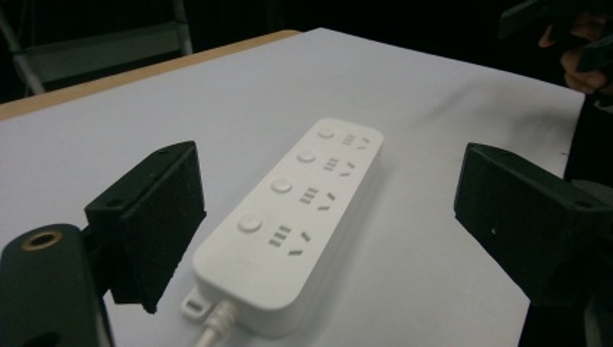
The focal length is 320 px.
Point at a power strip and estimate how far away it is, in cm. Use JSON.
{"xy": [262, 256], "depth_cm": 18.7}
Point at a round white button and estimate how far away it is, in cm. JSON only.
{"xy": [305, 155], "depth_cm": 26.6}
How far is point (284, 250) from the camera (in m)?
0.191
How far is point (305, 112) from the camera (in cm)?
39.8
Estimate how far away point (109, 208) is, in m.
0.068
